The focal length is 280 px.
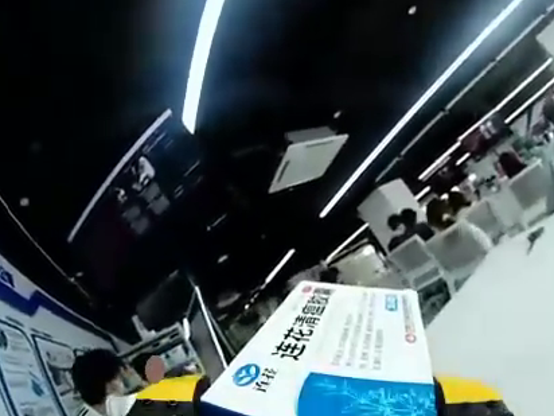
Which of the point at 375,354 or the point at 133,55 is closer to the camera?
the point at 375,354

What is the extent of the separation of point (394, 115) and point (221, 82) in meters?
2.608

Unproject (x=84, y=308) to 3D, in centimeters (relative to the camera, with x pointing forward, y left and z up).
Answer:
(306.8, 270.1, -120.9)

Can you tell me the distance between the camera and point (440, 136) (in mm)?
4744

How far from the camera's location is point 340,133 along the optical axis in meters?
3.538

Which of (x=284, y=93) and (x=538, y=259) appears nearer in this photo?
(x=538, y=259)

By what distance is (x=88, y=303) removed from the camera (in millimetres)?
3234

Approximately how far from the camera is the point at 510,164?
6.077 feet

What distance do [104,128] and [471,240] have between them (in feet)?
9.072

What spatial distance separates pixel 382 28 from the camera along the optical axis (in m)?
2.335

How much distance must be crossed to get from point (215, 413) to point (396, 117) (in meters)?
4.328

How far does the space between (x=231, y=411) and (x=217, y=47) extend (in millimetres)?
2283

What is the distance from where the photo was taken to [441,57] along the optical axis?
9.601 feet

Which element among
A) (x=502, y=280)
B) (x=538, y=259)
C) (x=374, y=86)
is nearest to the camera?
(x=538, y=259)

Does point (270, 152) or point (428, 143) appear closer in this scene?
point (270, 152)

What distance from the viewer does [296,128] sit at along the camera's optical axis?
3.172 meters

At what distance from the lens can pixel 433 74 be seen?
3.179 metres

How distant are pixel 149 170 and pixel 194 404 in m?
0.743

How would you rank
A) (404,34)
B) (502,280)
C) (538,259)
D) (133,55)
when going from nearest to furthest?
(538,259) → (502,280) → (133,55) → (404,34)

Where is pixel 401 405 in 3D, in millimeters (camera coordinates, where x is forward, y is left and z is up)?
(69, -39, -63)

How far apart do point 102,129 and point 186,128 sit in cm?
164.3

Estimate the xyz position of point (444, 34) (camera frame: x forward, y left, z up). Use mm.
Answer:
(2574, -1881, 2238)

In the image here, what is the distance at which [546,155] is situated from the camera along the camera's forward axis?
3.169 feet
